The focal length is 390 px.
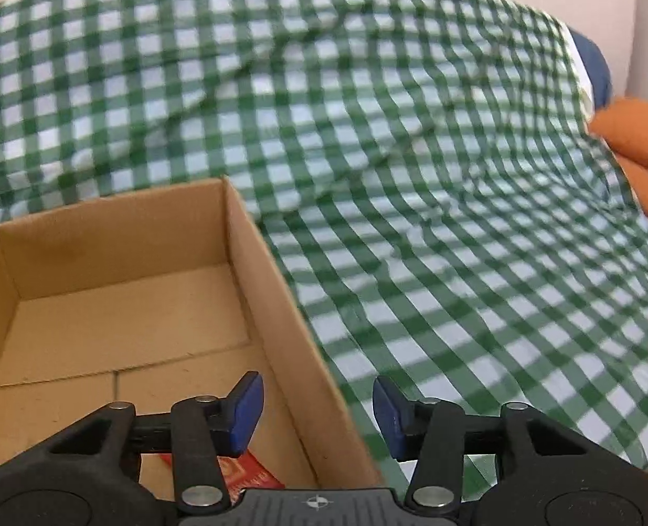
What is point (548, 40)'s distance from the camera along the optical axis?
2.675 feet

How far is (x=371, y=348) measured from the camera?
0.380m

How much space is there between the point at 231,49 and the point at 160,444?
0.628 m

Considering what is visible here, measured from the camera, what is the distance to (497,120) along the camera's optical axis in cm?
76.9

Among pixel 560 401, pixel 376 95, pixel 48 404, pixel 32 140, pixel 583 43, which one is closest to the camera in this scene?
pixel 48 404

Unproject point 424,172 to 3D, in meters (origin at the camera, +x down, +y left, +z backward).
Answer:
(-0.168, -0.184, -0.698)

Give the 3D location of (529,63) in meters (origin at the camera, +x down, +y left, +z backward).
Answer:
(-0.510, -0.514, -0.796)

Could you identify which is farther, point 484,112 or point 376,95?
point 484,112

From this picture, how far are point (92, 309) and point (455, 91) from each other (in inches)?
28.15

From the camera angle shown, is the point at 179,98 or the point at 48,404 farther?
the point at 179,98

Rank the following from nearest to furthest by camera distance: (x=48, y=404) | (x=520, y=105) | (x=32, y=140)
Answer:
(x=48, y=404) < (x=32, y=140) < (x=520, y=105)

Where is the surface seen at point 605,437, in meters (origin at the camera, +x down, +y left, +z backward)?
(0.161, -0.273, -0.277)

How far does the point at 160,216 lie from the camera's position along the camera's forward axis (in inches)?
15.01

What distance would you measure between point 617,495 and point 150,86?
666 mm

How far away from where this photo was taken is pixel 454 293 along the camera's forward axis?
45.8 cm

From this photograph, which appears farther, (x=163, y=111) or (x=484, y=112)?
(x=484, y=112)

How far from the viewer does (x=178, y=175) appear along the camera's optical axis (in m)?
0.576

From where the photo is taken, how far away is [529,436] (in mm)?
70

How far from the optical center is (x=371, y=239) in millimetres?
549

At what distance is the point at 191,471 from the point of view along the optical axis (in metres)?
0.062

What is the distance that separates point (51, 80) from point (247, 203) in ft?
1.295

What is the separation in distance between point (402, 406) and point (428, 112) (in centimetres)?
66.8

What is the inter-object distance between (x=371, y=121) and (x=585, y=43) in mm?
913
